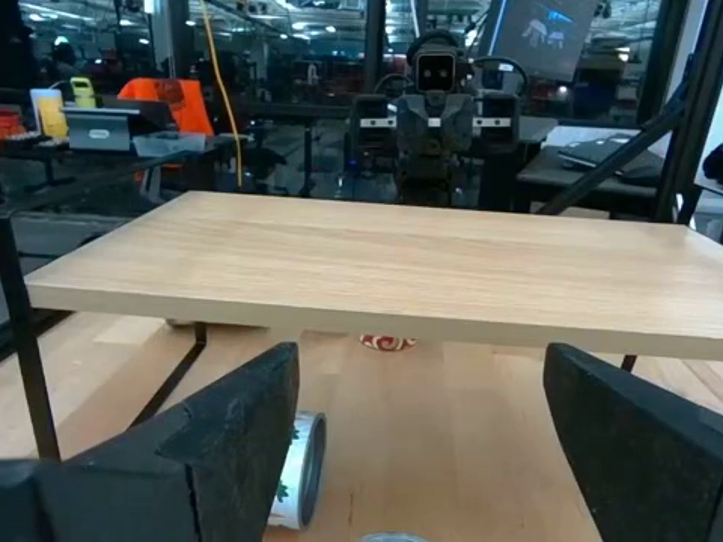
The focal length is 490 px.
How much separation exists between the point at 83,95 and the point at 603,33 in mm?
3133

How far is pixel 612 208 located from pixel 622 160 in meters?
0.329

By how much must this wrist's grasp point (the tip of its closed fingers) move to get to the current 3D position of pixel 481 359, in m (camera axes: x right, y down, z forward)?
(0.102, 0.065, 0.355)

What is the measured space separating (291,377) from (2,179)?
13.816 feet

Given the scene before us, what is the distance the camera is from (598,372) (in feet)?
0.281

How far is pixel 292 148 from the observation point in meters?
3.505

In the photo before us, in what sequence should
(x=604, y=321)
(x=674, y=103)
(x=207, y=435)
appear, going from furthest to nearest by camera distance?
(x=674, y=103), (x=604, y=321), (x=207, y=435)

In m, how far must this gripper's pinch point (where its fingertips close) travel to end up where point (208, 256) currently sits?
0.194

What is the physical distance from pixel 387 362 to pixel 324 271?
0.213 metres

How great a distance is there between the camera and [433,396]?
406 mm

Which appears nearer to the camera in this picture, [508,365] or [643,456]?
[643,456]

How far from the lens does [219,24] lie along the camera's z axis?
3.339 metres

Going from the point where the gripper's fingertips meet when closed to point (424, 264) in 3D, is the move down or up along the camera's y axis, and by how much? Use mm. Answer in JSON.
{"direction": "up", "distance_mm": 24}

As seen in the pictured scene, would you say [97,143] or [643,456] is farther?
[97,143]

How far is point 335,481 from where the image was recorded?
0.315 metres

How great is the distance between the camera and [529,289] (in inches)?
9.88

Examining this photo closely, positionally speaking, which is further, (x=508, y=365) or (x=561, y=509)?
(x=508, y=365)

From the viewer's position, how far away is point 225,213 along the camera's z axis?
360mm

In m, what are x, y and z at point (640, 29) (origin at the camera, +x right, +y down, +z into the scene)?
(1.826, -1.578, 3.120)

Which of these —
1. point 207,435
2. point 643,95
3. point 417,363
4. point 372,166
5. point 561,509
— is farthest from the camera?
point 643,95

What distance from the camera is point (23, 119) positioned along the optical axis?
2308 millimetres

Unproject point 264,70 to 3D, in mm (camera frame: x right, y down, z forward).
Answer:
(-671, -1392, 3401)

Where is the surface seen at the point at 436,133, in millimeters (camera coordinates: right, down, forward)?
(81, -149, 526)

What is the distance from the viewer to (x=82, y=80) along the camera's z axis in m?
2.338

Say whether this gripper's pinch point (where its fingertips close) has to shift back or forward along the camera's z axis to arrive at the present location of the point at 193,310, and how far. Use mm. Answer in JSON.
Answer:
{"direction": "forward", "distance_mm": 115}

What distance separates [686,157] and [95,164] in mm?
2219

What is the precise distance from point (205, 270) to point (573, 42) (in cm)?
133.4
